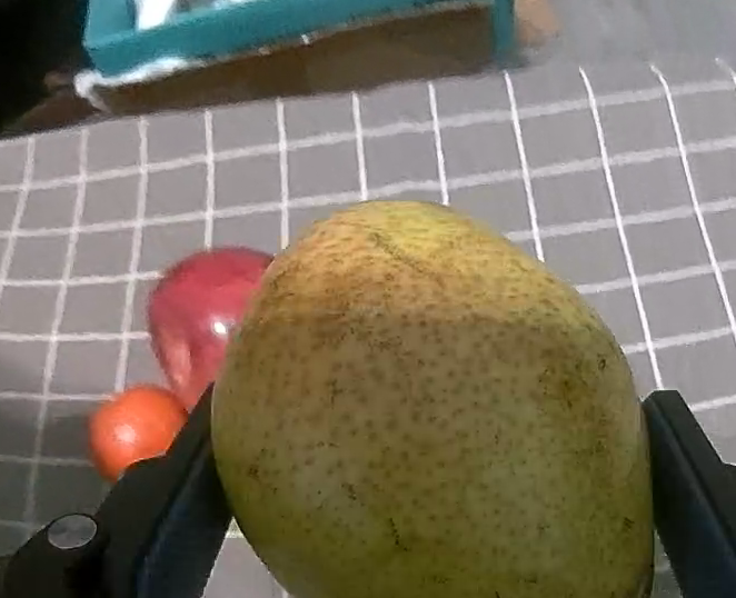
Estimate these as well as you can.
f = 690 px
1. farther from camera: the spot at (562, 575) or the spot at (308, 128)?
Comparing the spot at (562, 575) with the spot at (308, 128), the object at greater depth is the spot at (308, 128).
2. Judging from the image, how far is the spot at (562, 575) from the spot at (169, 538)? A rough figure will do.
The segment joining the spot at (562, 575) and the spot at (169, 538) has a length of 48 mm.
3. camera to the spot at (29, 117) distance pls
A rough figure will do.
Seen from the camera, the spot at (29, 117) lies at a depth of 780 mm.
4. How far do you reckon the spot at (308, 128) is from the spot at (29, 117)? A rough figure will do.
The distance from the spot at (308, 128) to the spot at (29, 117) is 608 mm.
